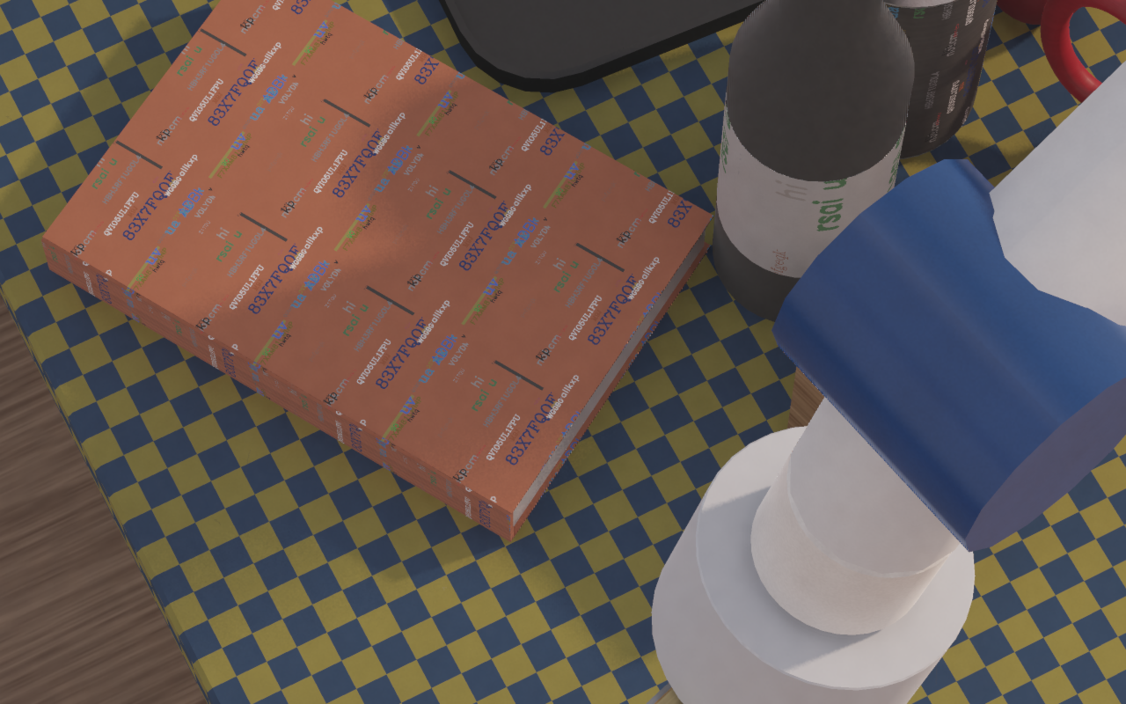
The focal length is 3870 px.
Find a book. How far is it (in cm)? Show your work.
Position in the image: (381, 249)
Edge pixels: (144, 102), (618, 382)
Apparent size = √((618 − 144)² + (382 − 102)²) = 551 px
True size ≈ 19.5 cm
Depth = focal length × true size ÷ apparent size = 3870 × 19.5 ÷ 551 = 137.0 cm
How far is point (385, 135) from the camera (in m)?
1.365
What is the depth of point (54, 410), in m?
2.009
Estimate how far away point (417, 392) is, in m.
1.326
